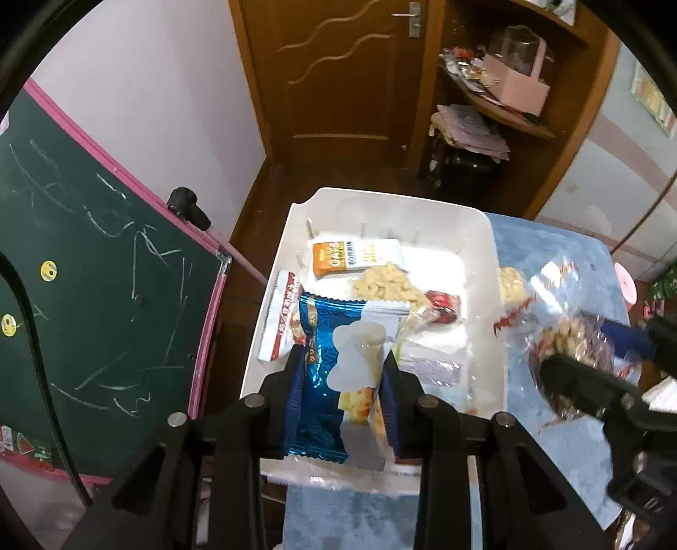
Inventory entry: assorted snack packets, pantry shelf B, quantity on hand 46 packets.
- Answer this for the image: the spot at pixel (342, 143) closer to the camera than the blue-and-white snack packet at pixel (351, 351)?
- no
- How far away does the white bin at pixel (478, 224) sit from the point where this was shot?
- That's 296 mm.
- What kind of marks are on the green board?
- White chalk scribbles
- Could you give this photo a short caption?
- A robotic gripper holds a snack packet above a white bin of treats in a home.
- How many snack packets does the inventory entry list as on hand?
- The entry lists 46 packets on hand.
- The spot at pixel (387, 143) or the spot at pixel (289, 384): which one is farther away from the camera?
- The spot at pixel (387, 143) is the more distant one.
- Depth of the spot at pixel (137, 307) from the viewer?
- 328 mm or so.
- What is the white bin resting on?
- The white bin is resting on a blue table surface.
